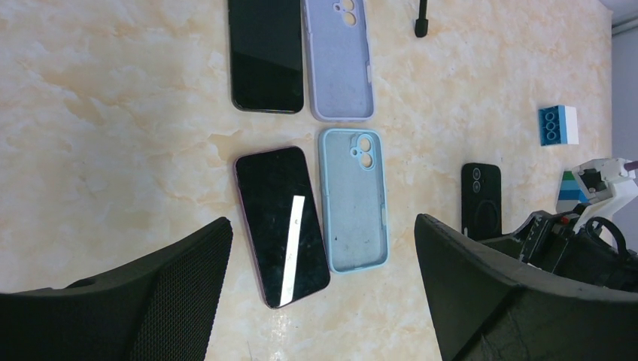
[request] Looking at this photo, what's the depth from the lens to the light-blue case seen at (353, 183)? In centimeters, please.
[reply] 35.6 cm
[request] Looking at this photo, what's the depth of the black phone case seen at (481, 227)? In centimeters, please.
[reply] 45.4 cm
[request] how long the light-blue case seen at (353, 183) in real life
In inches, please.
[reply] 6.1 in
